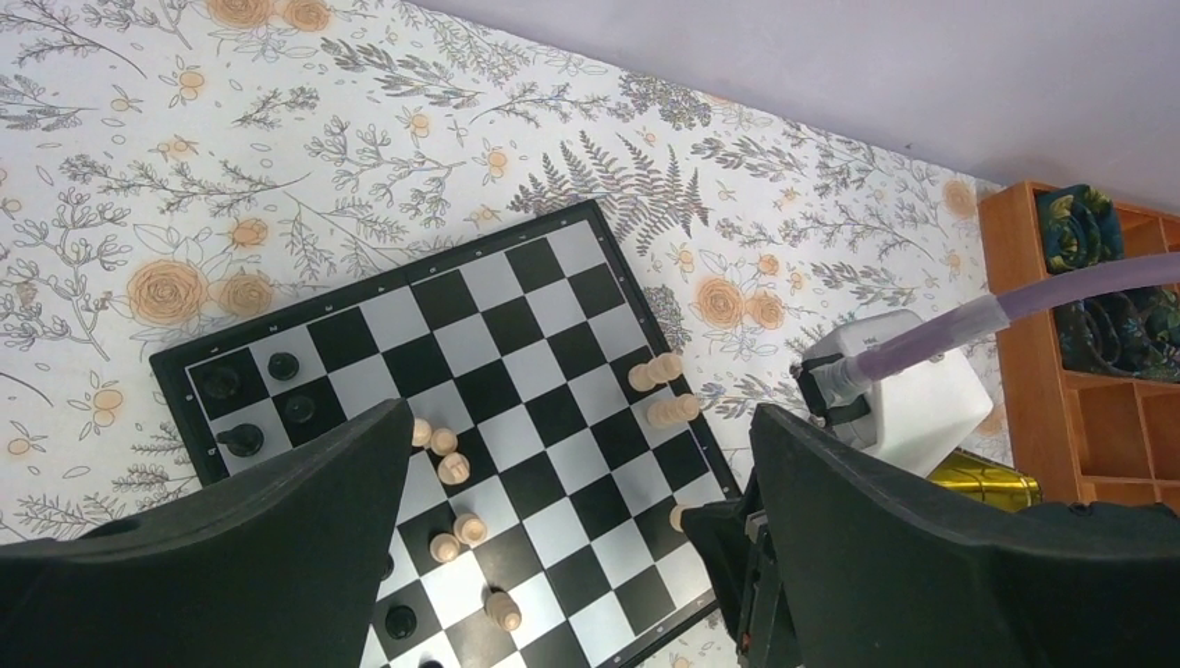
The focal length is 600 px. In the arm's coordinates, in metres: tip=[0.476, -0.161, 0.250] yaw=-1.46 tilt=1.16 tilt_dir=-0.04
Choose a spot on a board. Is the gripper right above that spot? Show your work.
Board: pixel (501, 333)
Where the gripper would land: (473, 465)
Offset right in the picture ≈ 0.015 m
Offset up in the picture ≈ 0.083 m
Picture right, in the arm's axes = (cos(yaw), sin(yaw)) = (cos(-1.46), sin(-1.46)) = (0.111, -0.994)
Picture up, in the arm's axes = (-sin(yaw), cos(yaw)) = (0.994, 0.111)
Move = offset right × picture right + offset up × picture up = 0.015 × (0.111, -0.994) + 0.083 × (0.994, 0.111) = (0.084, -0.006) m
Target = tip + move = (0.476, -0.161) + (0.084, -0.006) = (0.560, -0.167) m
Length of the move = √(0.084² + (-0.006)²) = 0.084 m
Lined up (within 0.02 m)? 0.084 ≥ 0.02, so no
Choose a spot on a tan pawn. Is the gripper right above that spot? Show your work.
Tan pawn: pixel (501, 608)
Where the gripper would land: (473, 465)
Offset right in the picture ≈ 0.019 m
Offset up in the picture ≈ -0.077 m
Picture right, in the arm's axes = (cos(yaw), sin(yaw)) = (cos(-1.46), sin(-1.46)) = (0.111, -0.994)
Picture up, in the arm's axes = (-sin(yaw), cos(yaw)) = (0.994, 0.111)
Move = offset right × picture right + offset up × picture up = 0.019 × (0.111, -0.994) + (-0.077) × (0.994, 0.111) = (-0.074, -0.027) m
Target = tip + move = (0.476, -0.161) + (-0.074, -0.027) = (0.402, -0.188) m
Length of the move = √((-0.074)² + (-0.027)²) = 0.079 m
Lined up (within 0.02 m)? 0.079 ≥ 0.02, so no
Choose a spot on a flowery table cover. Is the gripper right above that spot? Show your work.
Flowery table cover: pixel (259, 146)
Where the gripper would land: (473, 465)
Offset right in the picture ≈ -0.140 m
Offset up in the picture ≈ 0.195 m
Picture right, in the arm's axes = (cos(yaw), sin(yaw)) = (cos(-1.46), sin(-1.46)) = (0.111, -0.994)
Picture up, in the arm's axes = (-sin(yaw), cos(yaw)) = (0.994, 0.111)
Move = offset right × picture right + offset up × picture up = -0.140 × (0.111, -0.994) + 0.195 × (0.994, 0.111) = (0.178, 0.161) m
Target = tip + move = (0.476, -0.161) + (0.178, 0.161) = (0.654, 0.000) m
Length of the move = √(0.178² + 0.161²) = 0.240 m
Lined up (within 0.02 m)? 0.240 ≥ 0.02, so no
